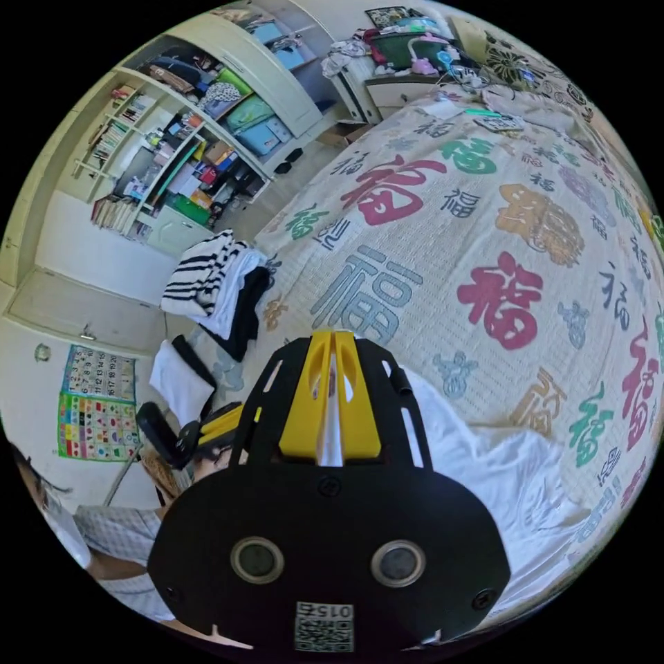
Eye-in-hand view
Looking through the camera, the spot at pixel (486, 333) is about 189 mm away.
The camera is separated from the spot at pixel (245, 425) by 66 mm.
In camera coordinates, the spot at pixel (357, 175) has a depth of 344 mm.
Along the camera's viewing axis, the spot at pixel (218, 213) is 1703 mm out.
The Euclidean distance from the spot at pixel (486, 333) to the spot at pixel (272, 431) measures 246 mm.
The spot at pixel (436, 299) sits 227 mm from the camera.
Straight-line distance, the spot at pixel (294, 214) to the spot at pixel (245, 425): 477 mm.
